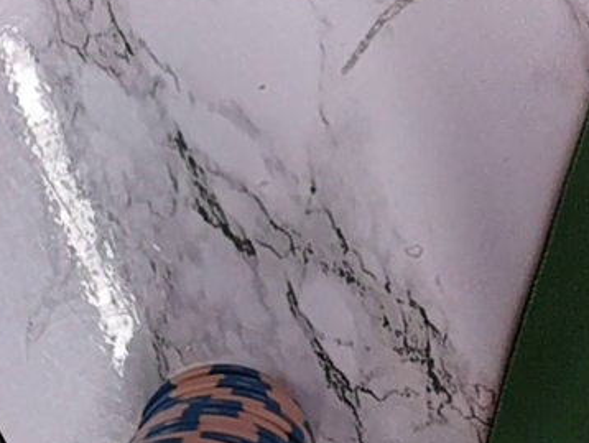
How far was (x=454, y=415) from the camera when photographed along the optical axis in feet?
0.418

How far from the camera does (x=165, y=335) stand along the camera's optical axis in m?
0.121

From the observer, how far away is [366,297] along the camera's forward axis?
0.123 m

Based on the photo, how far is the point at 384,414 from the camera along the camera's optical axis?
126 millimetres

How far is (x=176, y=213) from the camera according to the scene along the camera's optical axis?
0.118 meters

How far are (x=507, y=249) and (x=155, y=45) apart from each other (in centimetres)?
8.9

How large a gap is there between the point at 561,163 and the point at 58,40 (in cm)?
11.6

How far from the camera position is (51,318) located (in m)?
0.119

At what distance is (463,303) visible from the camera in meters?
0.124

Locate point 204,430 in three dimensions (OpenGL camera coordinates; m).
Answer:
(-0.014, -0.035, -0.089)

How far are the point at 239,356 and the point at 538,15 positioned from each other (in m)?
0.104

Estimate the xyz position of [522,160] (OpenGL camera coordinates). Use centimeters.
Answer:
(5.2, 1.4, -12.1)

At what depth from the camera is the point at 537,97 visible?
4.73 inches

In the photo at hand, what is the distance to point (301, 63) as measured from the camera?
0.116 metres

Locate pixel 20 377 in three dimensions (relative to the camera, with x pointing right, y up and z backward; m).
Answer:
(-0.064, -0.037, -0.120)

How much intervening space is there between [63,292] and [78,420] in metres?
0.032

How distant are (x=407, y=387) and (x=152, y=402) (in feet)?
0.190

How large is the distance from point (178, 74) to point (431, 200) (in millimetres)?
60
